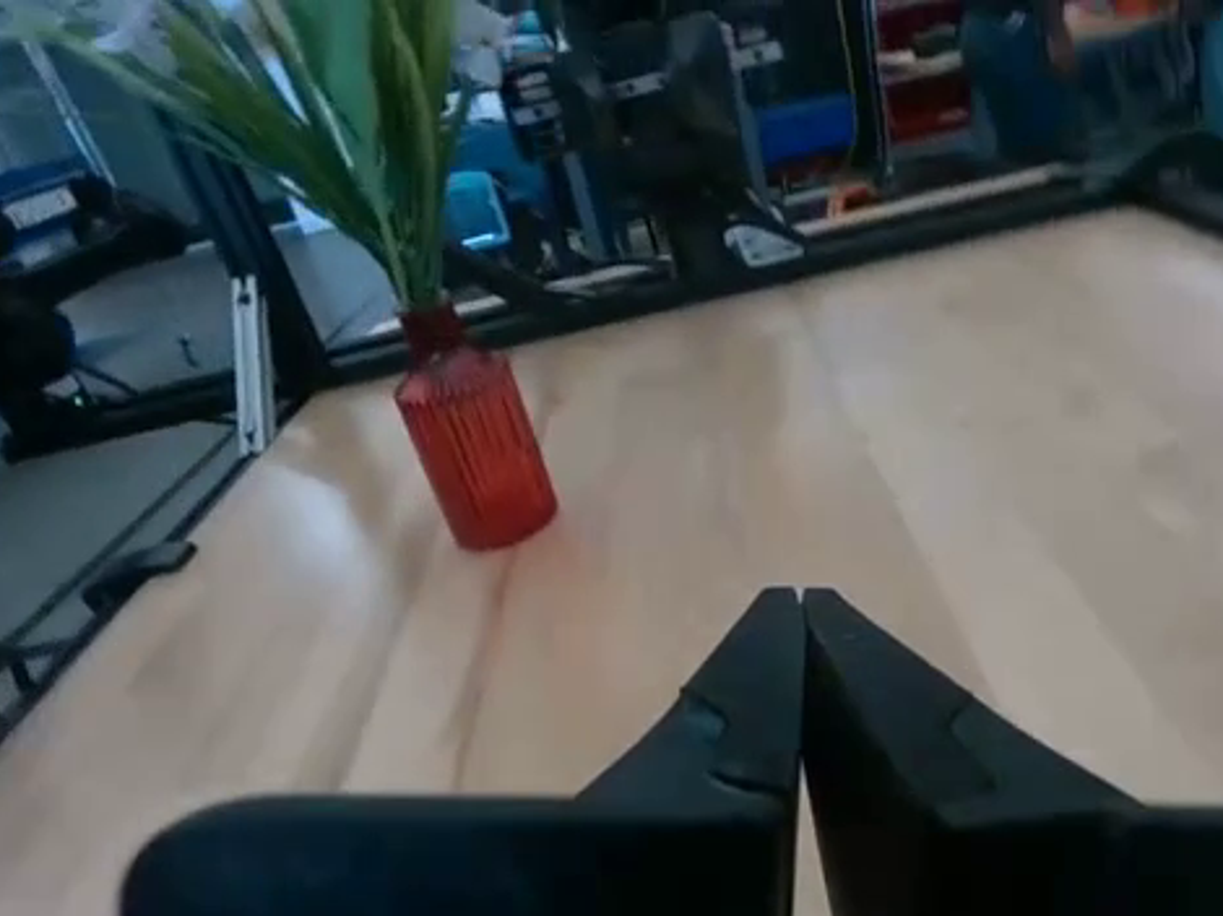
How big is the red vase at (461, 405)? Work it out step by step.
Physical size: about 12.3 cm
Edges: (424, 313), (516, 543)
Size in pixels = sqrt((516 - 424)^2 + (543 - 313)^2) = 248 px
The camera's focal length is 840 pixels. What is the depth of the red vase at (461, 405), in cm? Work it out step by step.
Distance = focal length * physical size / size in pixels = 840 * 12.3 / 248 = 41.7 cm
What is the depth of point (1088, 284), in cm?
57.9
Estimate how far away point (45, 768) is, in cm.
35.1
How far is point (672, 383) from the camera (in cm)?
57.5
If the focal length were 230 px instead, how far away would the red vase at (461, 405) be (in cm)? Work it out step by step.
Distance = focal length * physical size / size in pixels = 230 * 12.3 / 248 = 11.4 cm
